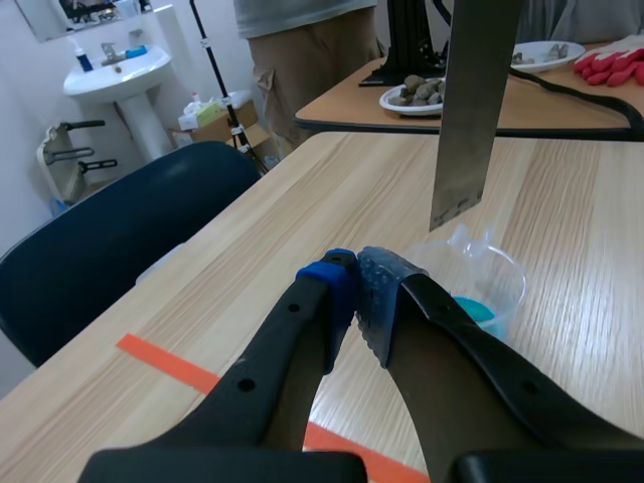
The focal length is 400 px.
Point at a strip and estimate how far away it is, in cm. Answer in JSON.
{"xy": [320, 437], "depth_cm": 30.4}
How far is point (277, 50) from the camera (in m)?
1.090
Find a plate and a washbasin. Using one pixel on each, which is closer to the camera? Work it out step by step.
Plate: at (535, 50), depth: about 86.5 cm
Washbasin: at (104, 85), depth: about 201.6 cm
Depths: 86.5 < 201.6
Answer: plate
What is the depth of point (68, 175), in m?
2.044
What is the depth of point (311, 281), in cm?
8.3
